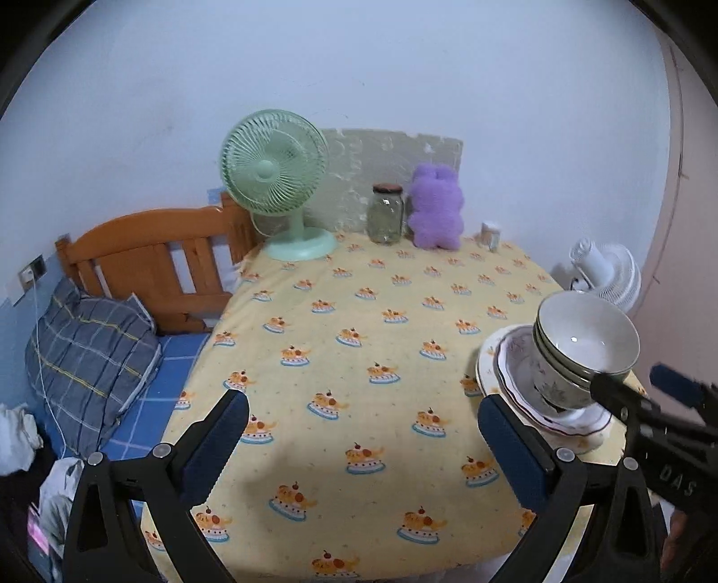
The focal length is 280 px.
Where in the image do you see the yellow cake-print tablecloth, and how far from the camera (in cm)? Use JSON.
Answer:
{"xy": [359, 314], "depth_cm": 42.4}

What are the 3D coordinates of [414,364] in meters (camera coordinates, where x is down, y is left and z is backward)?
(0.066, -0.067, -0.341)

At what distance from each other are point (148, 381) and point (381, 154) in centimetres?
90.1

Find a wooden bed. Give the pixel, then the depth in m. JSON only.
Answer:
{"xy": [148, 265], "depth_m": 0.690}

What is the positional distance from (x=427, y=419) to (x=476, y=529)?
132 millimetres

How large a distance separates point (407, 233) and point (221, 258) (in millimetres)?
538

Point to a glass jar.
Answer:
(385,215)

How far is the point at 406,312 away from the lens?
0.432m

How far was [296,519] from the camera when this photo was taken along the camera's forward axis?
0.183 meters

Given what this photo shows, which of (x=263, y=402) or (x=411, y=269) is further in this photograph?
(x=411, y=269)

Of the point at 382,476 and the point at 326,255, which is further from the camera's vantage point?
the point at 326,255

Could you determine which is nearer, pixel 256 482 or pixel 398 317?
pixel 256 482

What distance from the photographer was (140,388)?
23.03 inches

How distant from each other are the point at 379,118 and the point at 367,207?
242 mm

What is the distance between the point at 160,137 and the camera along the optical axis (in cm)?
49.5

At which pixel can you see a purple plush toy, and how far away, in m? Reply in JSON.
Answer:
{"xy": [435, 206], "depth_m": 0.594}

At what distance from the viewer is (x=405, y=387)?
1.024 ft

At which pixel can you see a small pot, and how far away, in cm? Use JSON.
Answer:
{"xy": [491, 233], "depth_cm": 63.8}

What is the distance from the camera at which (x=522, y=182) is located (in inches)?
25.17

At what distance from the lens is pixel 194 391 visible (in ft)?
0.930

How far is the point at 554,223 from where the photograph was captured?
2.331 ft

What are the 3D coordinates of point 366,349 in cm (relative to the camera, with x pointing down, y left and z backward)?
(4.9, -0.6, -36.2)

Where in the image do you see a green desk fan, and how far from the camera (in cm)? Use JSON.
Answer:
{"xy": [273, 179], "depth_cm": 42.7}
